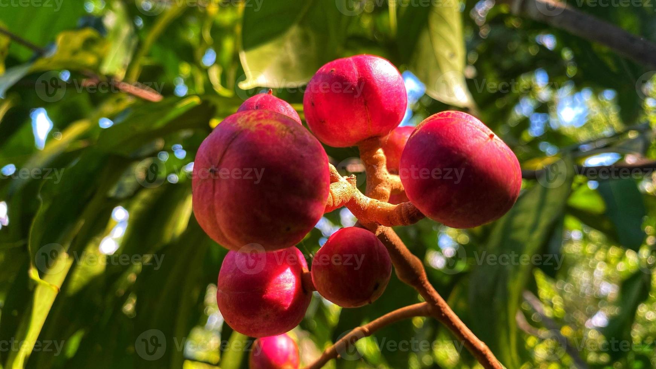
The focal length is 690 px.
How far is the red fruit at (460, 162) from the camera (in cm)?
14.8
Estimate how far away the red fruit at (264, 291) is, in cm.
17.7
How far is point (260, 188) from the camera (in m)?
0.14
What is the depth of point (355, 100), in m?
0.18
